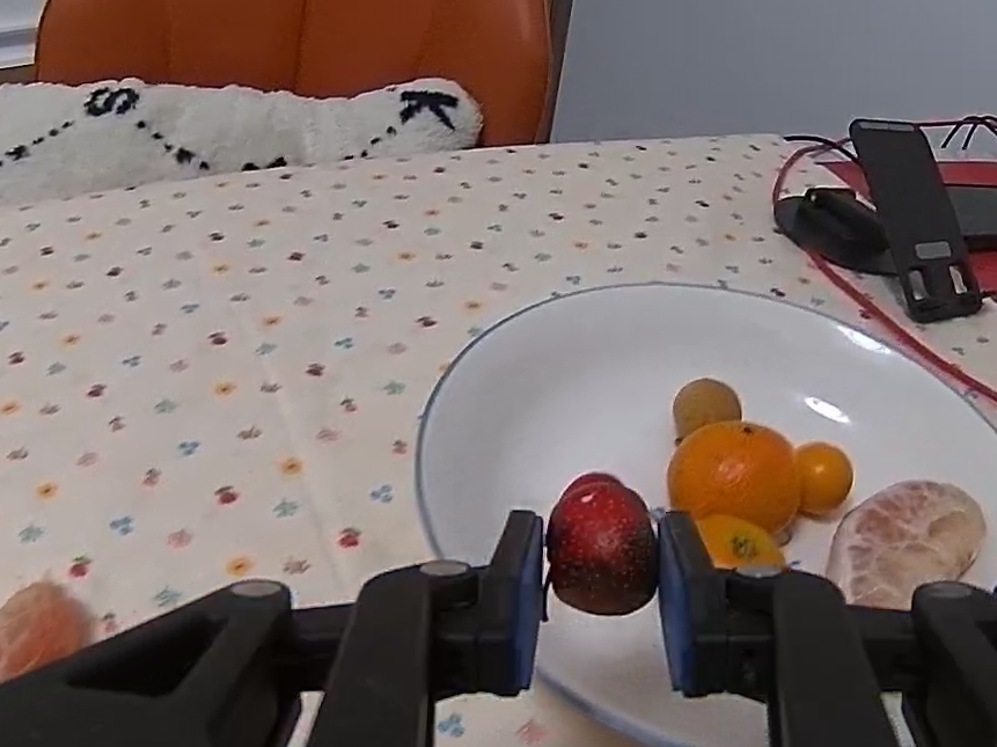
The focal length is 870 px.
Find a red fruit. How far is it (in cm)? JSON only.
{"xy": [605, 558], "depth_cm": 14.8}
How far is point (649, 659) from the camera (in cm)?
23.7
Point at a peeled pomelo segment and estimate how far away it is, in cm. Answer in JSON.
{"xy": [38, 627], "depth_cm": 18.3}
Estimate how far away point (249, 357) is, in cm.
32.5
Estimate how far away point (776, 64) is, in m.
1.303
